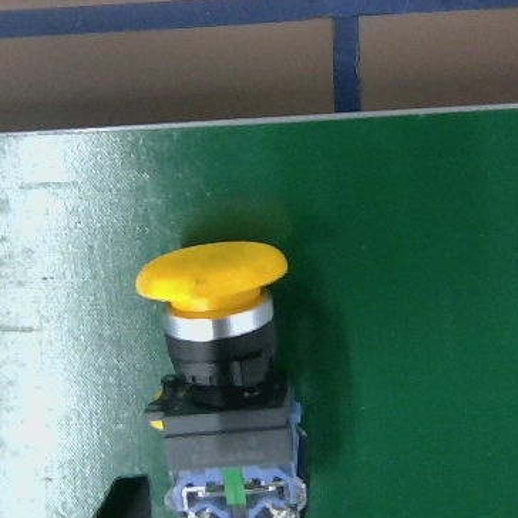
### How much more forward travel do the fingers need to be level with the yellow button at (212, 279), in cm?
The yellow button at (212, 279): 1.5 cm.

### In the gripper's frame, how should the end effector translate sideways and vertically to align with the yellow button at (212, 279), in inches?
The gripper should go 1.3 in left and 1.9 in up.

